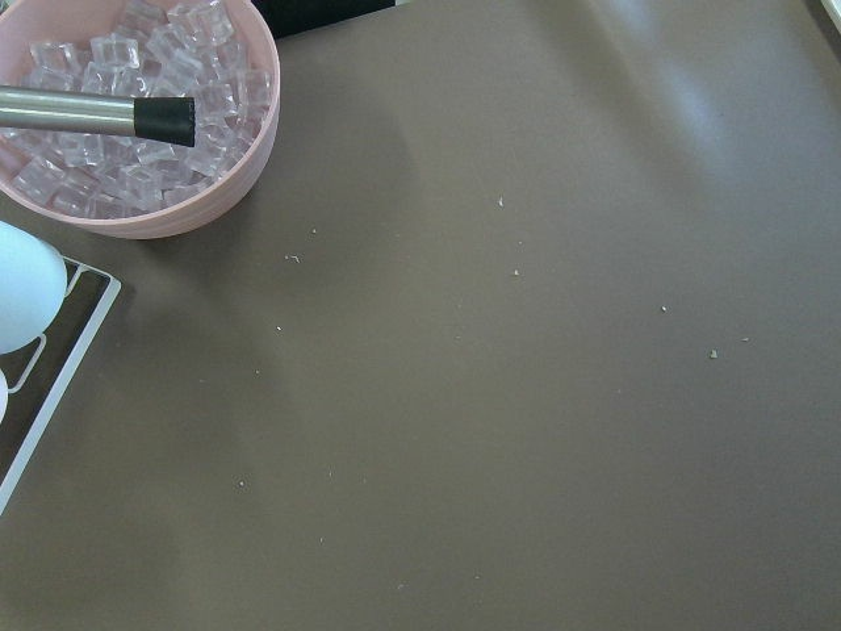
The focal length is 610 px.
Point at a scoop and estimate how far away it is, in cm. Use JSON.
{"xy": [164, 118], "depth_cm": 38.4}
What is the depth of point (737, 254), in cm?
47.1
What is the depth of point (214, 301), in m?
0.444
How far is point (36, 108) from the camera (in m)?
0.365
